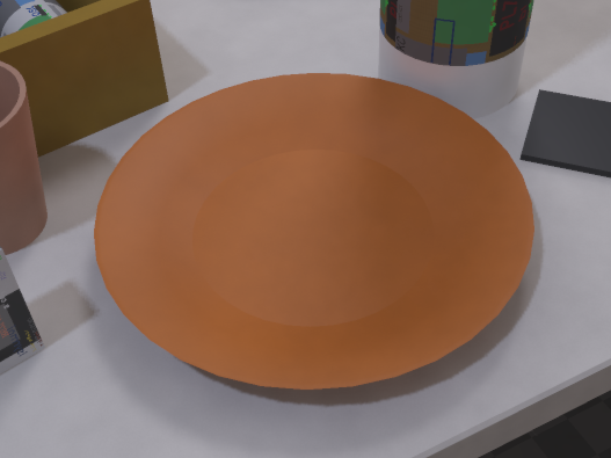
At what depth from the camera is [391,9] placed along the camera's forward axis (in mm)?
487

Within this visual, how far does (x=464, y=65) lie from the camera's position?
485 mm

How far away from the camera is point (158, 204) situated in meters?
0.458

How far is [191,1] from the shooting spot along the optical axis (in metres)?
0.616

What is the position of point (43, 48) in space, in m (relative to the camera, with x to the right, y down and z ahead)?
(-0.143, -0.099, 0.464)

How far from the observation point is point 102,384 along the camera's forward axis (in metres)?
0.394

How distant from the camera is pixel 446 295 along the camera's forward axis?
0.410 metres

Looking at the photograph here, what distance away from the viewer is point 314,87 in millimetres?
509

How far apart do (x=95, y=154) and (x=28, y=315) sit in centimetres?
14.3

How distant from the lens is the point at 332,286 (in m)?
0.425

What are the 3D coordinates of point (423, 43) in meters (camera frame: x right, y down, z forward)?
(0.066, -0.104, 0.481)

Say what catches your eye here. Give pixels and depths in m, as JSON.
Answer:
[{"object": "plate", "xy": [313, 231], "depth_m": 0.451}, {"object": "tile", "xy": [584, 135], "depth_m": 0.495}]
